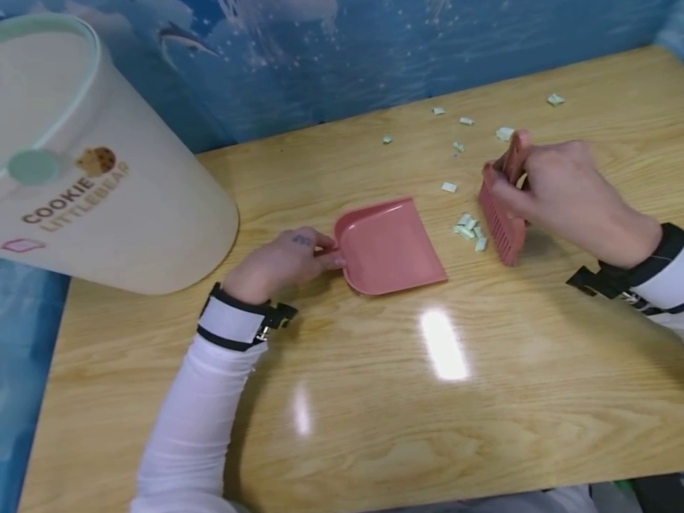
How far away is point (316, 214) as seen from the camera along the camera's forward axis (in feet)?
1.707

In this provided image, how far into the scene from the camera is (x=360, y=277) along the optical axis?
45.7 cm

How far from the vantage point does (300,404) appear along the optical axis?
0.407 meters

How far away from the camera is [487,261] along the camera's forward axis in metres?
0.427

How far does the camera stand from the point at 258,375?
17.27 inches

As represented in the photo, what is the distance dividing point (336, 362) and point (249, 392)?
11.5cm

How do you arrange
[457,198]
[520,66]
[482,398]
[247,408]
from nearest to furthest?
[482,398] → [247,408] → [457,198] → [520,66]

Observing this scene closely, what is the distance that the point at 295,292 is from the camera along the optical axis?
0.472 meters

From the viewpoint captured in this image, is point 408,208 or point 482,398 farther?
point 408,208

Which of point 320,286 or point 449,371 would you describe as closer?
point 449,371

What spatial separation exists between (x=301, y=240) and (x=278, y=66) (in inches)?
11.25

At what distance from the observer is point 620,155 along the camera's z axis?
1.470ft

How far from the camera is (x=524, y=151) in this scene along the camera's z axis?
28.1cm

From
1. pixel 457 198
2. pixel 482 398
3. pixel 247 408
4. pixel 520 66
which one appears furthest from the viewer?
pixel 520 66

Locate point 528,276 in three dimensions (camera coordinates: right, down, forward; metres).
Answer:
(0.226, 0.027, 0.408)

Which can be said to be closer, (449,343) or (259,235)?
(449,343)

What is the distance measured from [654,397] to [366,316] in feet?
1.029

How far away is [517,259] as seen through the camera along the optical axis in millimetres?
414

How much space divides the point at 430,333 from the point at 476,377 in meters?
0.071

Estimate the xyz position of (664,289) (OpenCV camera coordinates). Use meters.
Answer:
(0.247, 0.028, 0.252)

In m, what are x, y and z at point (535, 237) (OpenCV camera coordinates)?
(0.238, -0.026, 0.413)

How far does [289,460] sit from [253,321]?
7.52 inches

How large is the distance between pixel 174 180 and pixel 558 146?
437mm
